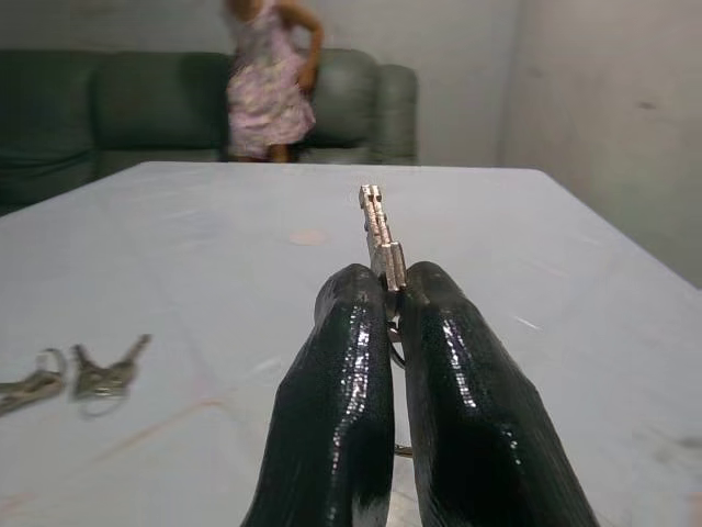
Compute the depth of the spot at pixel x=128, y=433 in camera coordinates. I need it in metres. Maybe 0.227 metres.
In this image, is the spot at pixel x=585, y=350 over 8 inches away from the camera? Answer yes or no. yes
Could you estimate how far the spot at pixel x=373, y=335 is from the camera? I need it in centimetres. Depth: 7.1 centimetres.
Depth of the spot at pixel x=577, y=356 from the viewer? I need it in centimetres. The camera is 28.4 centimetres from the spot at pixel x=577, y=356.
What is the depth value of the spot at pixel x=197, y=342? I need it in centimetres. Somewhere near 29.8 centimetres.
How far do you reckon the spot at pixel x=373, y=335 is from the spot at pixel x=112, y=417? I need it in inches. About 8.8 inches.
